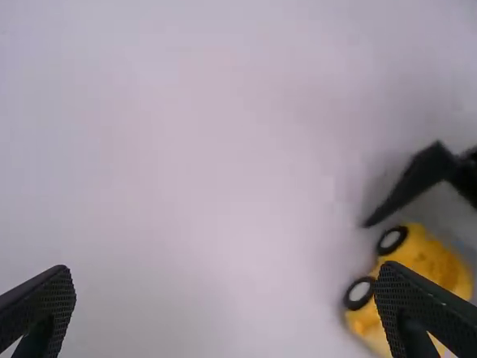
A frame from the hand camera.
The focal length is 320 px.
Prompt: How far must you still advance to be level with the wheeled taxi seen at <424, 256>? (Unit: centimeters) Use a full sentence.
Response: Counting only the direction the gripper points, the wheeled taxi seen at <424, 256> is ahead of the jaw tips by 10 cm.

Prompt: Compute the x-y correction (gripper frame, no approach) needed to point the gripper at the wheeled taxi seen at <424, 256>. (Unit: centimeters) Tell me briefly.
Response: Move the gripper 14 cm right and 8 cm down.

